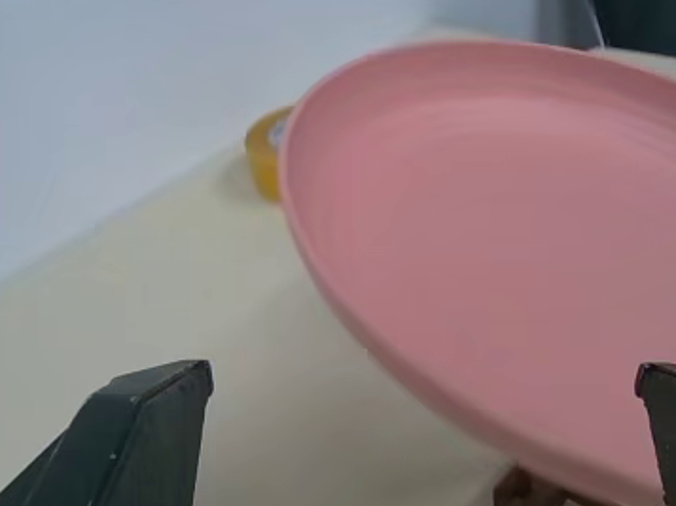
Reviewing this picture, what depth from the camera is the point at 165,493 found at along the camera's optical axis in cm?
8.0

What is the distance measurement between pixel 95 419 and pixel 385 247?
0.480 feet

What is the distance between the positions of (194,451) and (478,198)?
0.170 metres

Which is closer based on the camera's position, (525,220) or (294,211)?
(294,211)

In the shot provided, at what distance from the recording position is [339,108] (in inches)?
9.68

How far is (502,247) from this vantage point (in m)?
0.228

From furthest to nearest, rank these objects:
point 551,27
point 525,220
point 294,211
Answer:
point 551,27, point 525,220, point 294,211

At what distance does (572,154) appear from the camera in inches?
10.78

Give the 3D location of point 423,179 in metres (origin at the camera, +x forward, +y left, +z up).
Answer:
(0.245, -0.028, 0.024)

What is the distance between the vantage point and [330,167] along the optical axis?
0.760 feet

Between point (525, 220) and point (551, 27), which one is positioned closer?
point (525, 220)

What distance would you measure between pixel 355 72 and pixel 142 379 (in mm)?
182

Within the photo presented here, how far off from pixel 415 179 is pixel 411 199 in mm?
11

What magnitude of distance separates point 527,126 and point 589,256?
66 millimetres

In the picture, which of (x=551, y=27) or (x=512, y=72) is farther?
(x=551, y=27)

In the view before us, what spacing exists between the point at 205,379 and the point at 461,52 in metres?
0.208

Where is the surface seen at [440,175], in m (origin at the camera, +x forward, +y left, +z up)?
(0.250, -0.034, 0.025)

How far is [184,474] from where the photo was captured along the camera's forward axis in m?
0.088

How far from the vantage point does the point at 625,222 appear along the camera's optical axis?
253 mm

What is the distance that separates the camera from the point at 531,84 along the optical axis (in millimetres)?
286

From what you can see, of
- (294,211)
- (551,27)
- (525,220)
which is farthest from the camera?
(551,27)

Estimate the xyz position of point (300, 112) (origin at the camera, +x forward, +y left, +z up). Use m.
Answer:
(0.230, 0.011, 0.042)

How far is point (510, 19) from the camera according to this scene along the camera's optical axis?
0.933m
